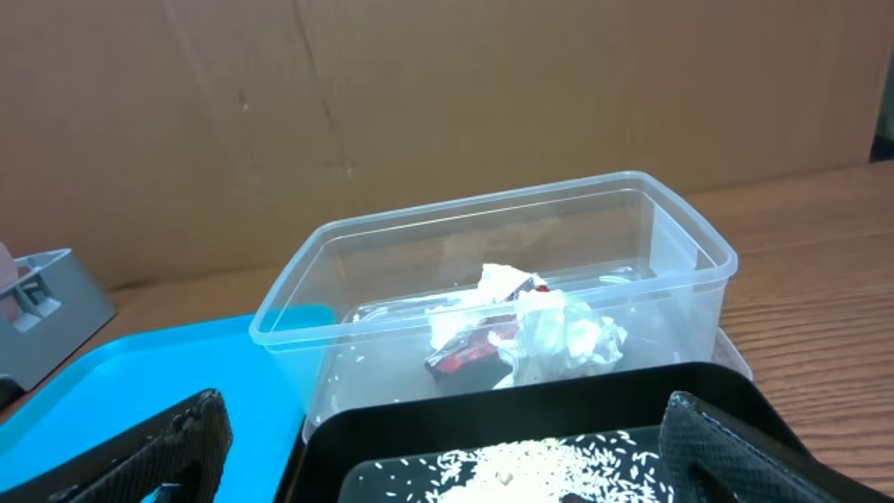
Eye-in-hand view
(1) Would moving the gripper 0.26 m in its pointing direction leave it still before the black tray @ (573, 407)? Format: JSON
Solution: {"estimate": false}
(2) Compared with the jaws, is the black tray on the left or the right? Format: JSON
Solution: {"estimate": "right"}
